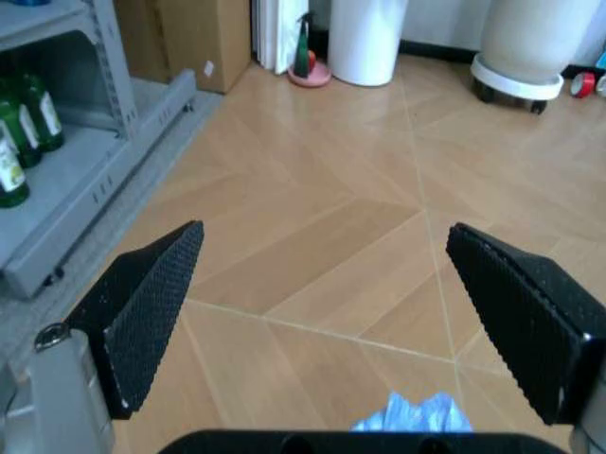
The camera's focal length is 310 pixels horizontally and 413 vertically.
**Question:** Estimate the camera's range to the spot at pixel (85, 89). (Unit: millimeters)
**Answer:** 828 mm

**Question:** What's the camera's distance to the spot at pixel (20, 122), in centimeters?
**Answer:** 68.7 cm

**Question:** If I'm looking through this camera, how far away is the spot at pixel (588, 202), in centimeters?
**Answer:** 93.5 cm

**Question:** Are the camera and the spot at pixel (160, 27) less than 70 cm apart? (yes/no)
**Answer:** no

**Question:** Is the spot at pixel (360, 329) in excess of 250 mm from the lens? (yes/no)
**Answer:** yes

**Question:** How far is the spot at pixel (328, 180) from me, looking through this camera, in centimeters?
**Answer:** 95.6 cm

